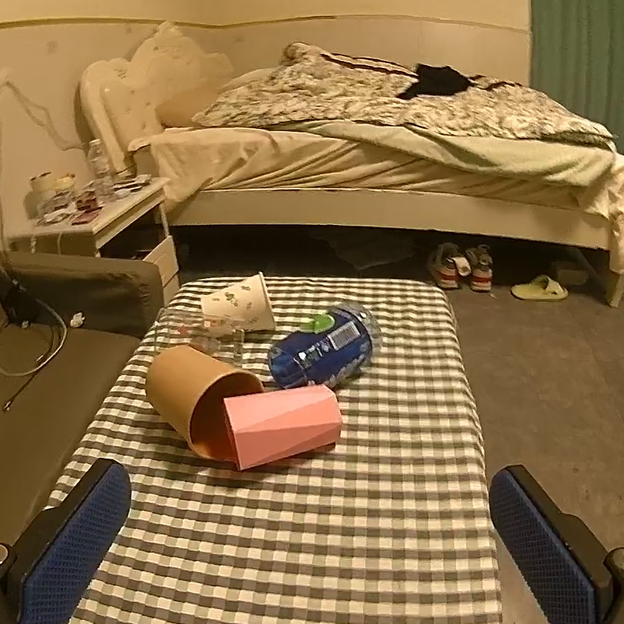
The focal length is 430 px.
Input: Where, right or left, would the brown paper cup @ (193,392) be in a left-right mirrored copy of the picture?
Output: Right.
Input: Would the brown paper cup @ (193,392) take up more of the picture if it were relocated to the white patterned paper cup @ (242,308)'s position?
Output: No.
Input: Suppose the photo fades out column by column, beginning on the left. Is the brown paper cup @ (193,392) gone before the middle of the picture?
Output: Yes.
